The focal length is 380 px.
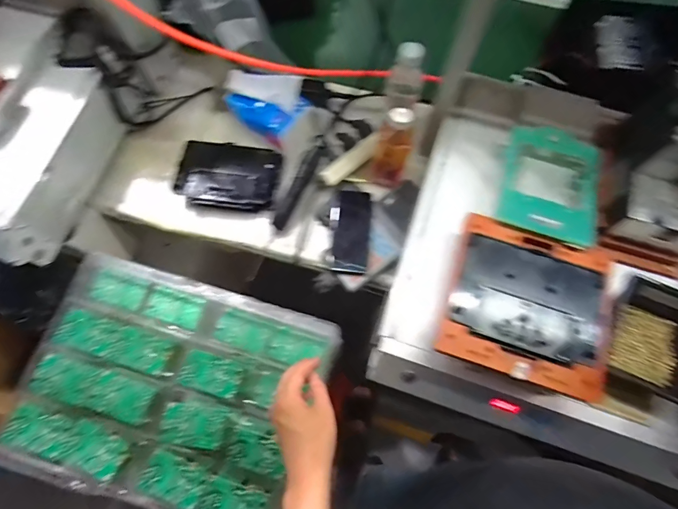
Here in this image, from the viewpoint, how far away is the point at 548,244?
513mm

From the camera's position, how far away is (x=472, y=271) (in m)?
0.509

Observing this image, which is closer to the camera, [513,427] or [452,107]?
[513,427]

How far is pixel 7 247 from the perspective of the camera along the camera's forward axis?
2.100 ft

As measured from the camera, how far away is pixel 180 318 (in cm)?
69.7

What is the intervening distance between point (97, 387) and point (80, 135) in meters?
0.436

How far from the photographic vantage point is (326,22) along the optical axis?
3.402 feet

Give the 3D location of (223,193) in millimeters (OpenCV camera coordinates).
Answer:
(-228, -120, 750)

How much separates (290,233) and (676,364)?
0.618 m

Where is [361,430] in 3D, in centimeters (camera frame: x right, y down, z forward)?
(7.7, 60.8, 131.8)

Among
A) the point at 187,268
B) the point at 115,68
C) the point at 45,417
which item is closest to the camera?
the point at 45,417

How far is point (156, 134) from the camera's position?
81.3 cm

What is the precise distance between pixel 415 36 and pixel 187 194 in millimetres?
1027

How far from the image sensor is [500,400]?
51.7 centimetres

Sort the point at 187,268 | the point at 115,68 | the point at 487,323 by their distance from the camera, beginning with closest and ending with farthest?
the point at 487,323 < the point at 115,68 < the point at 187,268

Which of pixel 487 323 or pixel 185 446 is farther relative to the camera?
pixel 185 446

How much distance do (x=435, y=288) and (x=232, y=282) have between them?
659 millimetres

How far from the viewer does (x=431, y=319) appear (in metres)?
0.533

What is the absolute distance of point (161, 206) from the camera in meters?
0.787

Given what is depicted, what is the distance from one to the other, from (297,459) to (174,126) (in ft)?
2.321

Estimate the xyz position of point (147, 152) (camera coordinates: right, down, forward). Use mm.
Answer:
(-403, -216, 802)

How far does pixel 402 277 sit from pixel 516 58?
67.5 cm

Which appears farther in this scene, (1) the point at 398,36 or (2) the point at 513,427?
(1) the point at 398,36
